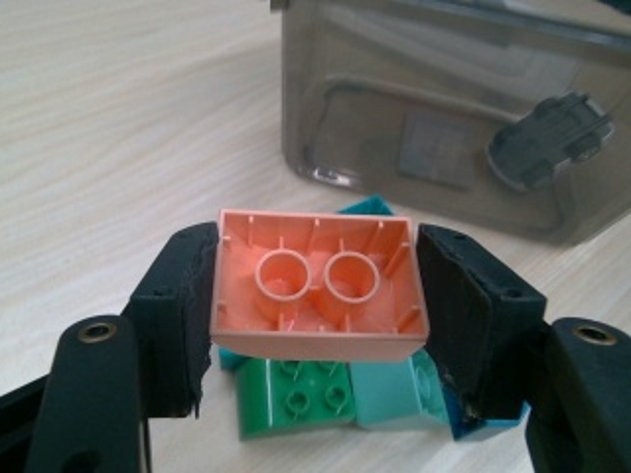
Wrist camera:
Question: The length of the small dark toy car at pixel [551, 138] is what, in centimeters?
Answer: about 5.4 centimetres

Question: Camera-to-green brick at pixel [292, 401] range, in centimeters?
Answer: about 17.7 centimetres

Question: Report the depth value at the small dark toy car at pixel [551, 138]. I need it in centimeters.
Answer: about 19.8 centimetres

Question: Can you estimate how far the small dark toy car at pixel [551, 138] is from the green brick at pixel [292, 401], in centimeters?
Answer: about 16.7 centimetres

